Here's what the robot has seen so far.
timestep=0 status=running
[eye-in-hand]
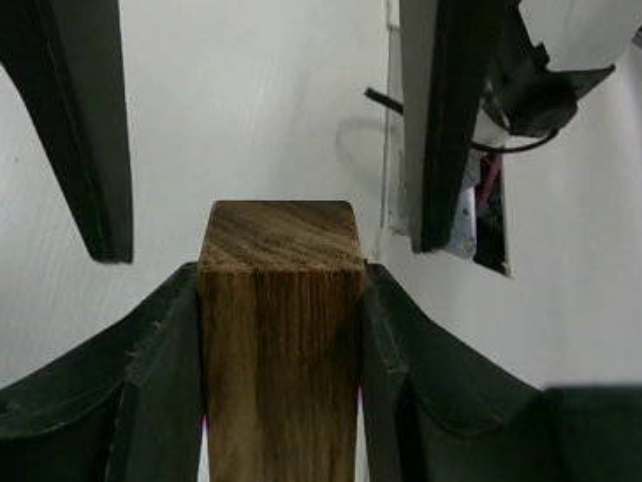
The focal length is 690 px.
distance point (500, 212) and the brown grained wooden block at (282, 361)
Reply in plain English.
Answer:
The distance is about 49.1 cm.
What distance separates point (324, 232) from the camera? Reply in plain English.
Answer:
It's 13.5 cm away.
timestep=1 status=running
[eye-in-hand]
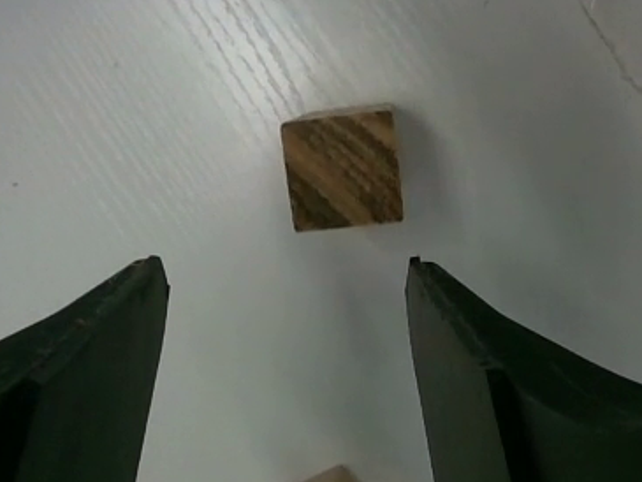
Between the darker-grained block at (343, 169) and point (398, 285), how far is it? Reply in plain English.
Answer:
They're about 7.7 cm apart.
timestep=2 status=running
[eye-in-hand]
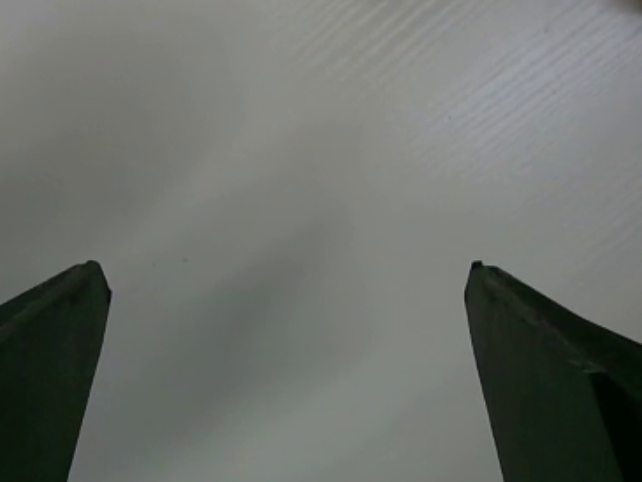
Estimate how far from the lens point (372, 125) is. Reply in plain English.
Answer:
It's roughly 23.7 cm from the lens.
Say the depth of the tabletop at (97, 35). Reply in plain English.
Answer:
Looks like 21.2 cm.
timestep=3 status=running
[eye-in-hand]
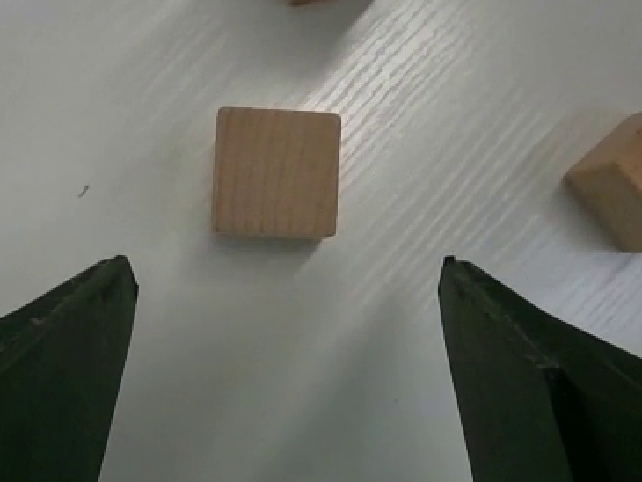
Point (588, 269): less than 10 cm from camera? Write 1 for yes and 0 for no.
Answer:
0
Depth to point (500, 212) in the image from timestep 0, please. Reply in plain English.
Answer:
Looks like 59.2 cm.
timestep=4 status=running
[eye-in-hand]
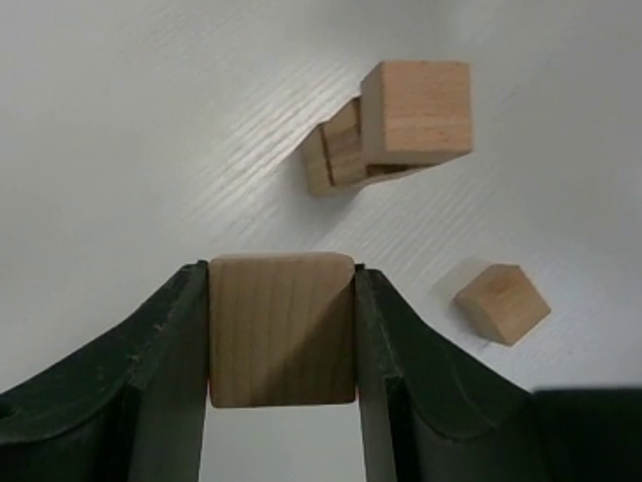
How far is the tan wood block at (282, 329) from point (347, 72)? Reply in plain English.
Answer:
Roughly 24.7 cm in a straight line.
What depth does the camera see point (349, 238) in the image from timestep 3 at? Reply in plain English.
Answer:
Close to 19.2 cm.
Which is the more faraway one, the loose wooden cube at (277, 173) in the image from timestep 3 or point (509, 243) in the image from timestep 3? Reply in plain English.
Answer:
Point (509, 243) in the image from timestep 3.
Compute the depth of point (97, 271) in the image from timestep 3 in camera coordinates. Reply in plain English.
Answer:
Point (97, 271) in the image from timestep 3 sits about 13.9 cm away.
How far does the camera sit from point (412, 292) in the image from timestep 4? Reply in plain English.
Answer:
Around 36.7 cm.
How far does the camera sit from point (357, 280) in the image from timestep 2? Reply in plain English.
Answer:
Its depth is about 25.7 cm.
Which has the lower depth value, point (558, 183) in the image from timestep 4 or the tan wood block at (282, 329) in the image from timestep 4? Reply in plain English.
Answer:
The tan wood block at (282, 329) in the image from timestep 4 is nearer.
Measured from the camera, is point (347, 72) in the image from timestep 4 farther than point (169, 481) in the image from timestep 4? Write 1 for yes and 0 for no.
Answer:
1
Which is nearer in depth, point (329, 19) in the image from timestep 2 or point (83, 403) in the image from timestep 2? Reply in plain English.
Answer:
Point (83, 403) in the image from timestep 2, it seems.
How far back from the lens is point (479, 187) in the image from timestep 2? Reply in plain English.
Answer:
Estimated at 25.3 cm.
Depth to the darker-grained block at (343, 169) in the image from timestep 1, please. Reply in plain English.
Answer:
It's 17.9 cm away.
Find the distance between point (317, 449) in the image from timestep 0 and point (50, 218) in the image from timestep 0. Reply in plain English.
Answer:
28.6 cm
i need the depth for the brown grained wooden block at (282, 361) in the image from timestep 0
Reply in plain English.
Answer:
About 13.0 cm.
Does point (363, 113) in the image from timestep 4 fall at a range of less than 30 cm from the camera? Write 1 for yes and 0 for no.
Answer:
1
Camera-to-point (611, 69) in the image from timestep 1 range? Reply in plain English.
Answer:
Looks like 22.0 cm.
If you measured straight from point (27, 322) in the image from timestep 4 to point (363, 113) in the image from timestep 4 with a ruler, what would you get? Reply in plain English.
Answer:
My estimate is 20.3 cm.
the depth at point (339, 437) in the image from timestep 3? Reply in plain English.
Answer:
Close to 19.0 cm.
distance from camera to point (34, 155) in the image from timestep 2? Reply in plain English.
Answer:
22.1 cm.
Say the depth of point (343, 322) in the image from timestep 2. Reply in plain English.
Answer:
About 26.2 cm from the camera.
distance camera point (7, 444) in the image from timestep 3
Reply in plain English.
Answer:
Point (7, 444) in the image from timestep 3 sits about 9.4 cm away.
